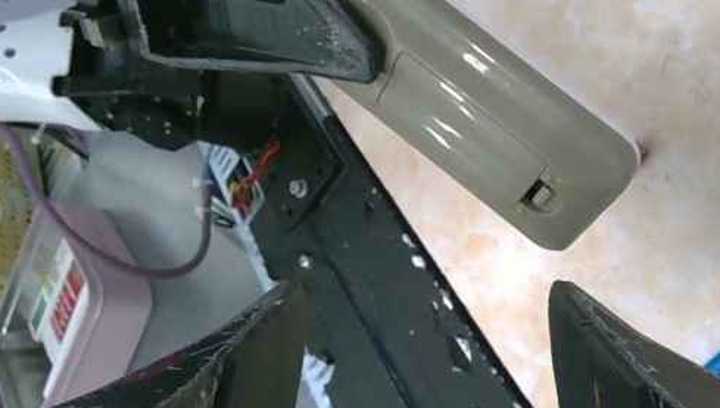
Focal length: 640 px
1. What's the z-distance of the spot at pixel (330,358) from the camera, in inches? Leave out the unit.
16.7
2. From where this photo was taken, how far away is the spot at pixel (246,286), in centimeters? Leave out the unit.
51.4
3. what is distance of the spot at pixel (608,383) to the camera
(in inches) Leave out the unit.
3.7
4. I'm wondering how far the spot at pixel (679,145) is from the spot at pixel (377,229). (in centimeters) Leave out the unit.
19.9
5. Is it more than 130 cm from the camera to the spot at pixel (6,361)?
no
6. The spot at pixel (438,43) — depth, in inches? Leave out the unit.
7.3
